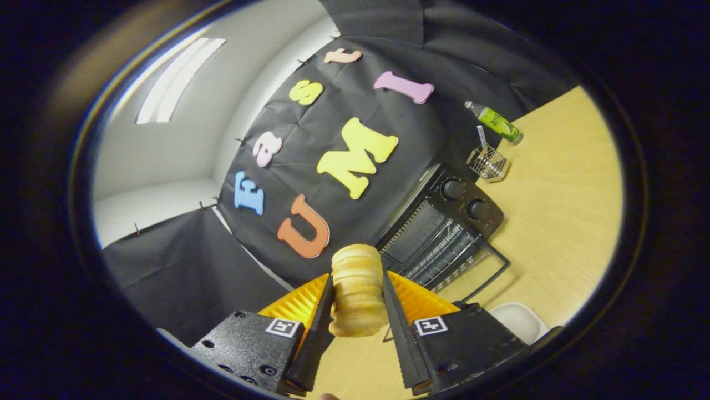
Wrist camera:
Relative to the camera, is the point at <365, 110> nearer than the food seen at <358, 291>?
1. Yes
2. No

2

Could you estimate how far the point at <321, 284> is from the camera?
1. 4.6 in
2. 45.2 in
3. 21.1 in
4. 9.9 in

1

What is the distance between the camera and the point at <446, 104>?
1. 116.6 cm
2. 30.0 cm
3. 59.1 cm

3

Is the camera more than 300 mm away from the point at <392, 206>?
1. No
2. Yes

2

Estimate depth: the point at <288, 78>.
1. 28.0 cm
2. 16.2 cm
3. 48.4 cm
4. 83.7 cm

4

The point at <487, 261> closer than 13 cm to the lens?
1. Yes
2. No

2

